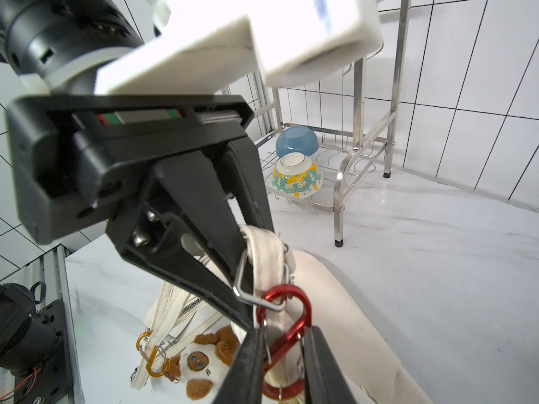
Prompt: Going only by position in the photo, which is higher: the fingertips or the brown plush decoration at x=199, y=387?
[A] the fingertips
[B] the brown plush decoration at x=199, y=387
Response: A

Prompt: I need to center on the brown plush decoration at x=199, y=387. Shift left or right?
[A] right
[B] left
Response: B

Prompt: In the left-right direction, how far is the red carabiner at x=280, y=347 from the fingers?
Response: 0.002 m to the left

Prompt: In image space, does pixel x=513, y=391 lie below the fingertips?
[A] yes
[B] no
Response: A

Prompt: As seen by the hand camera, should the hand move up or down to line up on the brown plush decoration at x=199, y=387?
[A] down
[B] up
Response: A

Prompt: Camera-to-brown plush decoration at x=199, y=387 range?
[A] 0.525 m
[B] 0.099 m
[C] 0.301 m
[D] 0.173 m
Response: C

